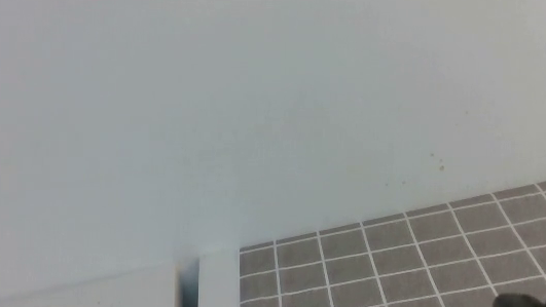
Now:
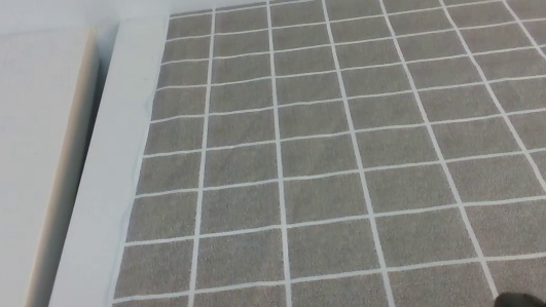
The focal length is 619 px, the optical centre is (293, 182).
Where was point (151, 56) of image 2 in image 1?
[231, 294]
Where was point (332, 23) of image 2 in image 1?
[374, 253]
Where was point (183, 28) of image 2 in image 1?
[252, 262]
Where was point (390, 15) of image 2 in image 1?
[420, 244]
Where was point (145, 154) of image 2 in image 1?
out of view
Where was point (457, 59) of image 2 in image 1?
[481, 289]
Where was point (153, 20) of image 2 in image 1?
[226, 254]
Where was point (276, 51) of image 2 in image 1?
[332, 285]
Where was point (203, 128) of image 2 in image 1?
out of view
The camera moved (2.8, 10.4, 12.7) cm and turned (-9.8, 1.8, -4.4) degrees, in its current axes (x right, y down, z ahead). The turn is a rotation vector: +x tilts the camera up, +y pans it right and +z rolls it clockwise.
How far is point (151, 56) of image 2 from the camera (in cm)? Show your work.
In image 1: (231, 294)
Lens distortion: small
Corrected for the turn = (231, 294) rotated by (9.8, -1.8, 4.4) degrees = (208, 181)
Parallax in y = 181 − 56 = 125 px
Pixels from centre = 181 − 182 = -1 px
Depth = (focal length × move down − pixels from centre × move ahead) / parallax = (619 × 10.4 − (-1) × 12.7) / 125 = (6437.6 − (-12.7)) / 125 = 6450.3 / 125 = 51.6 cm
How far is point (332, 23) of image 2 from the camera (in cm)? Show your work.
In image 1: (374, 253)
Lens distortion: small
Corrected for the turn = (374, 253) rotated by (9.8, -1.8, 4.4) degrees = (352, 152)
Parallax in y = 152 − 23 = 129 px
Pixels from centre = 152 − 182 = -30 px
Depth = (focal length × move down − pixels from centre × move ahead) / parallax = (619 × 10.4 − (-30) × 12.7) / 129 = (6437.6 − (-381)) / 129 = 6818.6 / 129 = 52.9 cm
